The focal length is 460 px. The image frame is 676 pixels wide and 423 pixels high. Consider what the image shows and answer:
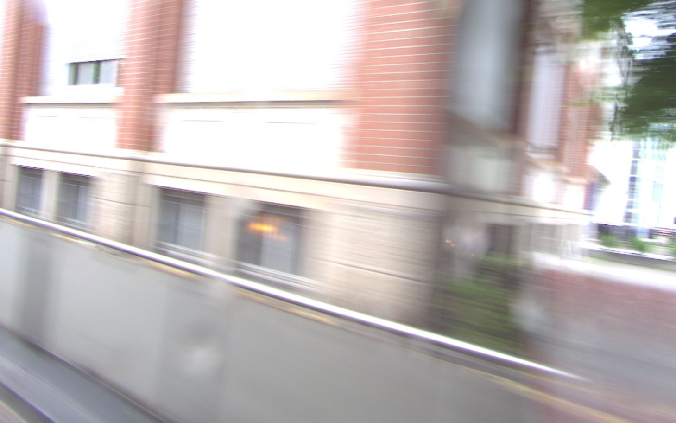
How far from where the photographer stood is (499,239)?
695 centimetres

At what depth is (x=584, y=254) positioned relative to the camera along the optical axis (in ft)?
42.9

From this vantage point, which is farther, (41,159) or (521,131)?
(41,159)

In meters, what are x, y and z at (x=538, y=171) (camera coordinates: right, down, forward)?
(3.95, -0.75, 8.63)

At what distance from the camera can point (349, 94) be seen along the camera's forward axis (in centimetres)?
479

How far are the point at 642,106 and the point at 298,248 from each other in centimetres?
378

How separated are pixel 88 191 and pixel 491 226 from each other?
21.5 ft

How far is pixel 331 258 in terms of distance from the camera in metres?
4.59

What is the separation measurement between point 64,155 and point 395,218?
6.62 metres

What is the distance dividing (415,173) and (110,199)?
16.0 ft

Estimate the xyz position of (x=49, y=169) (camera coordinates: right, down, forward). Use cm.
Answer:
(-498, -71, 848)

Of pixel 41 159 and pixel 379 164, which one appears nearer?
pixel 379 164

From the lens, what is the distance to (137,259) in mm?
6766

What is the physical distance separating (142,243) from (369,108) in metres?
4.07

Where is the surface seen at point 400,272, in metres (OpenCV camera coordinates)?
(0.57, 0.52, 4.09)

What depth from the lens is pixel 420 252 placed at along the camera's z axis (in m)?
4.05

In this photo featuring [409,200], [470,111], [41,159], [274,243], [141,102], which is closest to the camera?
[409,200]

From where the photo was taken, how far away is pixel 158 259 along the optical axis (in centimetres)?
654

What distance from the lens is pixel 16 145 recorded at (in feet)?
30.4

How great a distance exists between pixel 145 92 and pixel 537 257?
299 inches

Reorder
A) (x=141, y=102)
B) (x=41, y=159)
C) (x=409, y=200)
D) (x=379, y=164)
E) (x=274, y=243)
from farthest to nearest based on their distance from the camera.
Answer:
(x=41, y=159)
(x=141, y=102)
(x=274, y=243)
(x=379, y=164)
(x=409, y=200)

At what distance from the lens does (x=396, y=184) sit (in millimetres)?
4193

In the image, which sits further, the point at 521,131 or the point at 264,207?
the point at 521,131
